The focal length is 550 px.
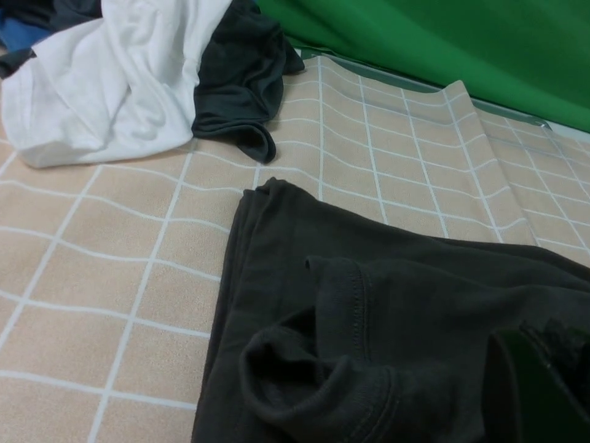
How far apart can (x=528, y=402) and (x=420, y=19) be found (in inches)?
22.27

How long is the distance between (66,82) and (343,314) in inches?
10.12

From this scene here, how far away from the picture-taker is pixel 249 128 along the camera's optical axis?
1.364ft

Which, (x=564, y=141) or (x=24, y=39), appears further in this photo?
(x=564, y=141)

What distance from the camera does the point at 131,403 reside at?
9.33 inches

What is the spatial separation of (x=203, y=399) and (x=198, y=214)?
0.458ft

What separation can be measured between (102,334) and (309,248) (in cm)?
12.3

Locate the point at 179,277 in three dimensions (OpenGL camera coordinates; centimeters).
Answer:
(-6.1, -3.0, -29.9)

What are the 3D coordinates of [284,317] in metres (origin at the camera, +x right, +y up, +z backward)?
(-0.005, -0.046, -0.265)

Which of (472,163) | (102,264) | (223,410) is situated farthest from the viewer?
(472,163)

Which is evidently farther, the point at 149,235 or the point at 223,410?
the point at 149,235

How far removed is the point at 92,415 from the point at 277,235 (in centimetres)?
14.1

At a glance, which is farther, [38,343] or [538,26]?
[538,26]

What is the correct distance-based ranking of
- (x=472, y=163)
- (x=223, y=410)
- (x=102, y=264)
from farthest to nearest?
1. (x=472, y=163)
2. (x=102, y=264)
3. (x=223, y=410)

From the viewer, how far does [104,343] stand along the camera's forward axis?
0.257 metres

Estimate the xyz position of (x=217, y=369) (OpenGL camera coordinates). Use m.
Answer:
(-0.033, -0.063, -0.237)

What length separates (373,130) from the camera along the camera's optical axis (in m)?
0.498

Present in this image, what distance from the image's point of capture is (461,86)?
58.1cm

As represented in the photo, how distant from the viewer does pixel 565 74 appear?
2.037 feet

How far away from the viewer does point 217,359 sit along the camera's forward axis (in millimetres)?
243

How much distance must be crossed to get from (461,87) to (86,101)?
1.237ft

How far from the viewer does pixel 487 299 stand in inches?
11.26

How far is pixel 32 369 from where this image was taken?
0.785 feet
